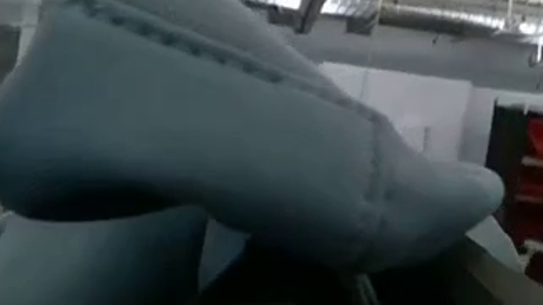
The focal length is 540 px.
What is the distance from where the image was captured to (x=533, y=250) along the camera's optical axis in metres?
4.018

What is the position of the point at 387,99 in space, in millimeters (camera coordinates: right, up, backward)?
(1099, 497, -5015)

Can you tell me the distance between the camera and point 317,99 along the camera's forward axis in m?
0.071

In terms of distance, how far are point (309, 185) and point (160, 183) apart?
1.9 centimetres

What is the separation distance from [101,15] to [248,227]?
0.109 ft

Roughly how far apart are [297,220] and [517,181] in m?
4.647

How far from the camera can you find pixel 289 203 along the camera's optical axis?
69mm

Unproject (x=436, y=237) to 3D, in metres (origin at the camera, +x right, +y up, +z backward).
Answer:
(0.022, -0.011, -0.073)

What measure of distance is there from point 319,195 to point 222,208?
0.013 metres

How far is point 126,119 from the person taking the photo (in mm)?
69

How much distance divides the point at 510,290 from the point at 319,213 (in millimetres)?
24

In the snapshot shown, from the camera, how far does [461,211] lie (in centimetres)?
7.4

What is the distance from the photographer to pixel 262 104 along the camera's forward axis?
70mm

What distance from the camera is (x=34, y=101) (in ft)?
0.225

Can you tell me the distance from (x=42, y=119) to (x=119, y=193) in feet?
0.044

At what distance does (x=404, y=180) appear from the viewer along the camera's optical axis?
71mm

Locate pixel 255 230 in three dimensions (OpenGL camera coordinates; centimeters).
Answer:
(-0.2, -1.0, -7.3)

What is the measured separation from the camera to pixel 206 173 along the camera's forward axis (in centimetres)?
6.9
